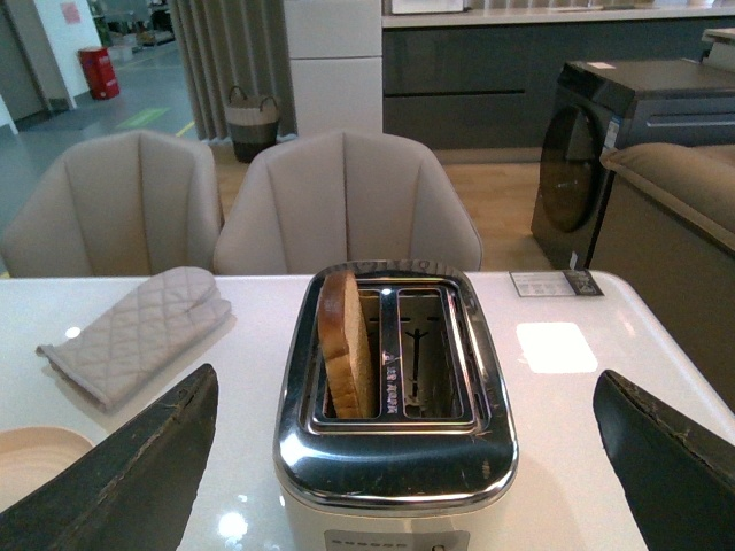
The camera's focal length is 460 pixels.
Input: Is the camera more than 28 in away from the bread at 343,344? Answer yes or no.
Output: no
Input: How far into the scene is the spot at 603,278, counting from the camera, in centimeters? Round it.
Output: approx. 75 cm
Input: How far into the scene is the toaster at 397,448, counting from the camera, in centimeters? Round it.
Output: approx. 27 cm
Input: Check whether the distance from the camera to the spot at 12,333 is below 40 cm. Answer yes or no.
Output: no
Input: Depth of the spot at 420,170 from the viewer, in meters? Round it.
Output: approx. 0.89 m
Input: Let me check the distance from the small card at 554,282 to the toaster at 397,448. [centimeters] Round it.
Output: approx. 56 cm
